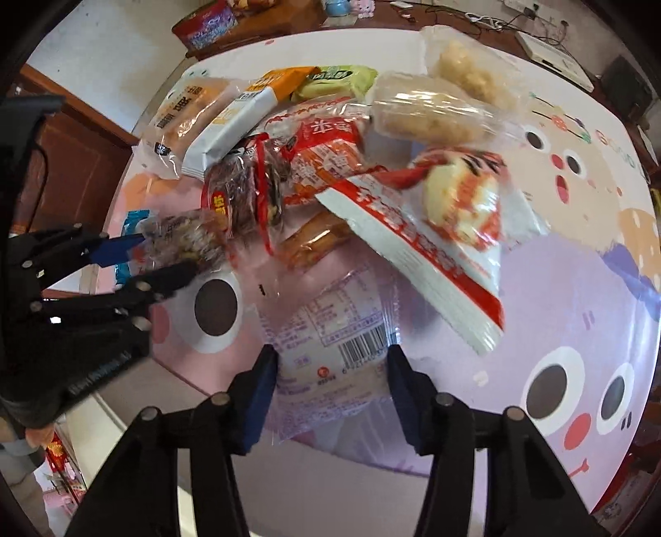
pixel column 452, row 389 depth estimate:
13cm.
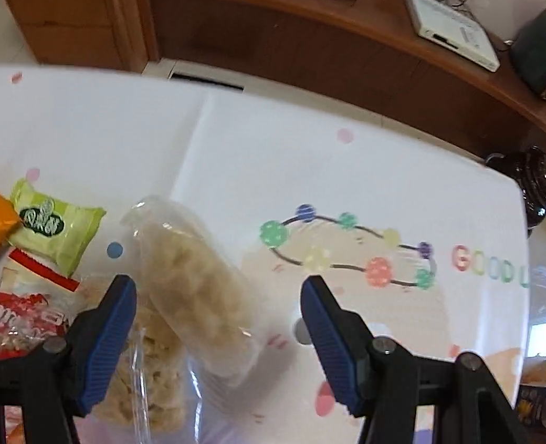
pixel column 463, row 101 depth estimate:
89cm.
